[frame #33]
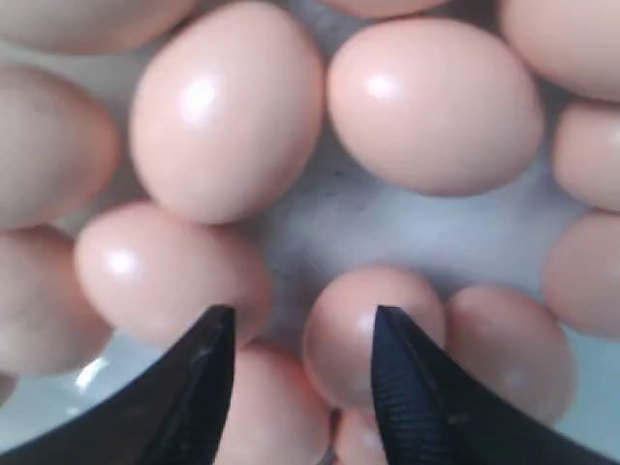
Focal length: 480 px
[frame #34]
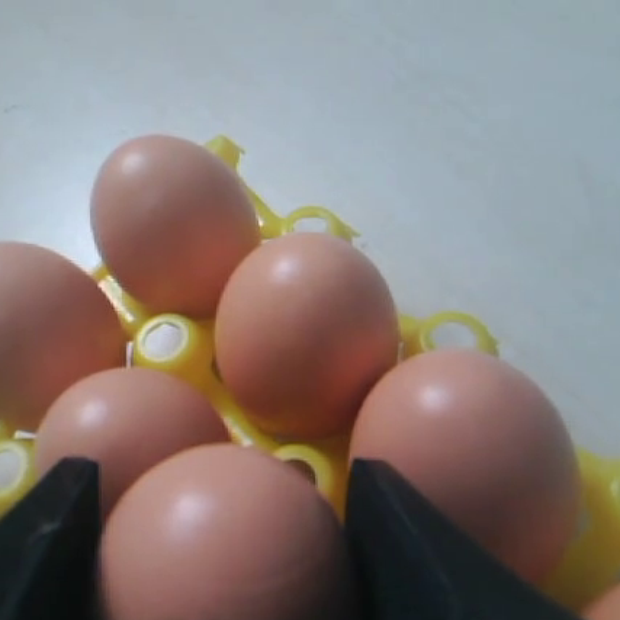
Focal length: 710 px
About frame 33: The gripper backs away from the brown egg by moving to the left.
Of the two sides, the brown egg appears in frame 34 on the left.
